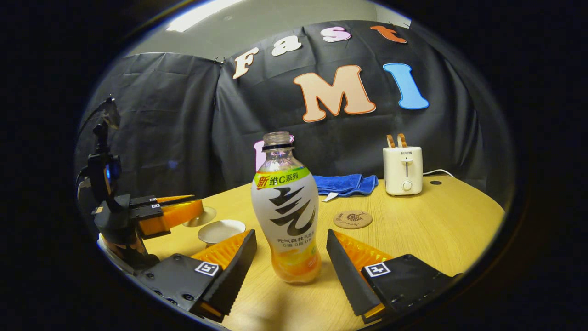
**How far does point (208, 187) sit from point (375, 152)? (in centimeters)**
They're about 105.3 centimeters apart.

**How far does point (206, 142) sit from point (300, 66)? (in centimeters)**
They're about 84.5 centimeters apart.

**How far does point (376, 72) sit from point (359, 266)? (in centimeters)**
They're about 82.2 centimeters apart.

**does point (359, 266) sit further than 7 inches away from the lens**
nope

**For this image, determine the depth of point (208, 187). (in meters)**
Approximately 0.900 meters.

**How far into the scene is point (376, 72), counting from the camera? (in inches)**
Somewhere near 19.2 inches.

